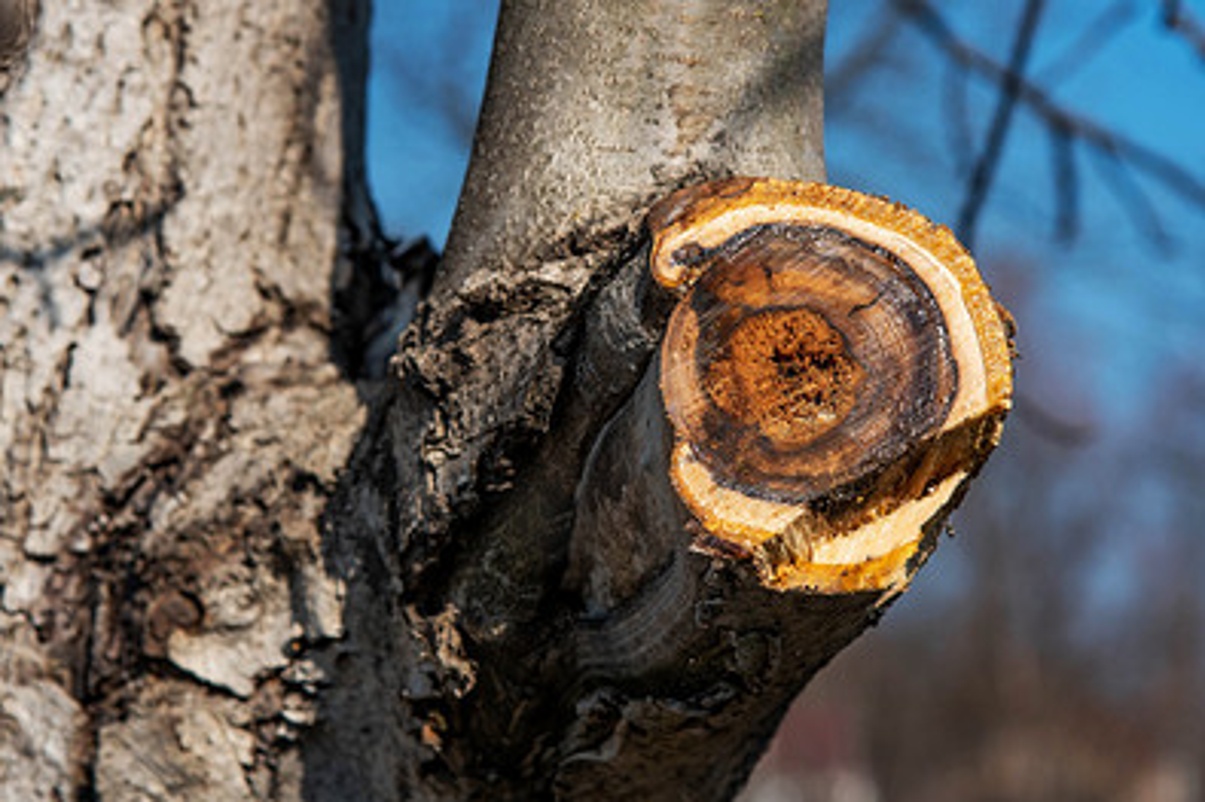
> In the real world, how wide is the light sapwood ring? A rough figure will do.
~3 inches
